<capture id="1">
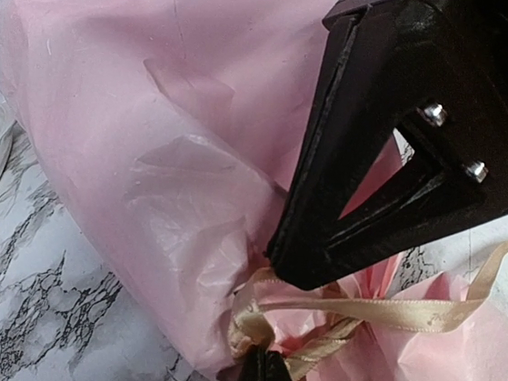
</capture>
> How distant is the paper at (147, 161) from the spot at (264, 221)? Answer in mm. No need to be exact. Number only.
42
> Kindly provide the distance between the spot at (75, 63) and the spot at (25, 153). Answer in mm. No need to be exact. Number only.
201
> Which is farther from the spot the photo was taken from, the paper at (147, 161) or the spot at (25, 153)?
spot at (25, 153)
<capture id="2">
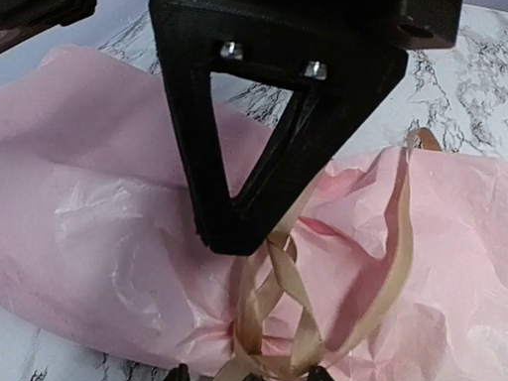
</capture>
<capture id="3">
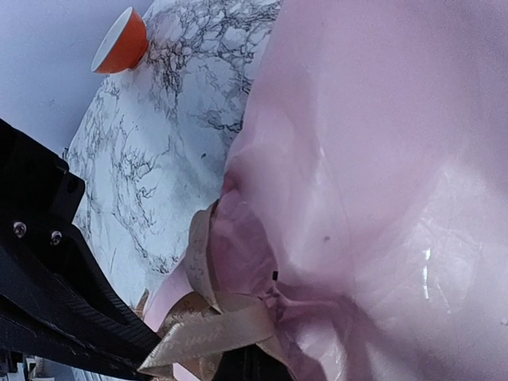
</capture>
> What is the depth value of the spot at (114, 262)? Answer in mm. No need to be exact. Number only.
257
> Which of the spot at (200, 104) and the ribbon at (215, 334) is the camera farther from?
spot at (200, 104)
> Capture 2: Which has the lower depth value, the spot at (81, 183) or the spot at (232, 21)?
spot at (232, 21)
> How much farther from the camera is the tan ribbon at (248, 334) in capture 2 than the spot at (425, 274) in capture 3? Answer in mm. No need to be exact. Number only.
57
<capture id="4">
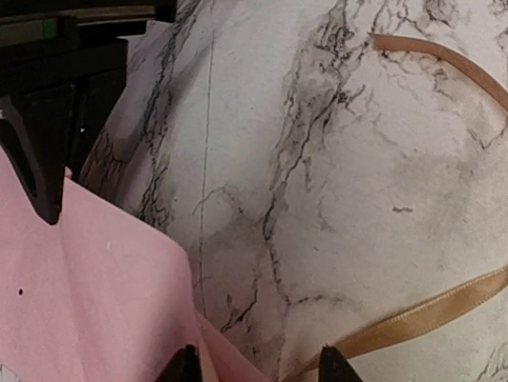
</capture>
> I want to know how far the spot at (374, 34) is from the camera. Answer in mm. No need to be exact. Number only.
155
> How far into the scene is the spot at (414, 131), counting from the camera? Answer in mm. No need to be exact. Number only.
133
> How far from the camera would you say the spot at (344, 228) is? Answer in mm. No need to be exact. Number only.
137
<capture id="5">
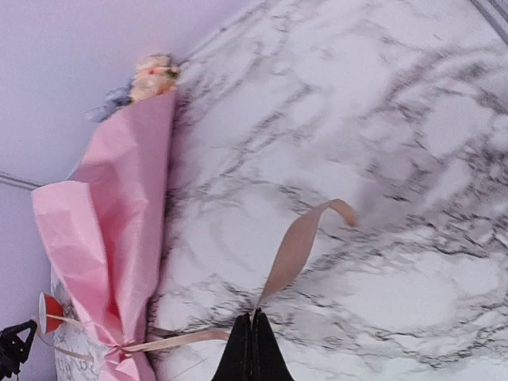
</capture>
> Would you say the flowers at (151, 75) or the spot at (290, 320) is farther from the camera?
flowers at (151, 75)
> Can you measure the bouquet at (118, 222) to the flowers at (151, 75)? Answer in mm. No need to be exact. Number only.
263
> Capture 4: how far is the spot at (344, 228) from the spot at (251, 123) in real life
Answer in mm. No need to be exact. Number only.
71
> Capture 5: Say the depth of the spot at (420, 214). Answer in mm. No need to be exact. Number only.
155
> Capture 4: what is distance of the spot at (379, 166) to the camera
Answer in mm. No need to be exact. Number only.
137
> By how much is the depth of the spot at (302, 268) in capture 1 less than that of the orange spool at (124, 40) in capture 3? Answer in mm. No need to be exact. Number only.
228
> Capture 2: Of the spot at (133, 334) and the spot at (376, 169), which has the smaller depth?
spot at (133, 334)
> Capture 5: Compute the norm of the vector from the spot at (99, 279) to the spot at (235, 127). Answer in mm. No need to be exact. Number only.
241
